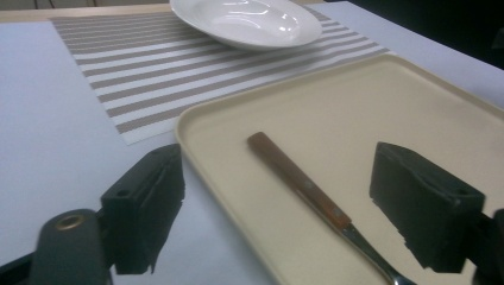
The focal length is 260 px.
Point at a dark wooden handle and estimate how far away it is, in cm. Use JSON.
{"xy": [263, 145], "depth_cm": 21.4}
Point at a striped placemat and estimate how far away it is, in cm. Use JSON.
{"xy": [158, 68], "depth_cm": 28.2}
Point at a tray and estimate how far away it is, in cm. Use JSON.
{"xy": [359, 103], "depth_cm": 30.0}
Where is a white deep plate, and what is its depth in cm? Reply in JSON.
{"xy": [258, 25], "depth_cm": 40.5}
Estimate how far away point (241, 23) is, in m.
0.397
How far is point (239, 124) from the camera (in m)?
0.237
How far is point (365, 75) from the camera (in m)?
0.353
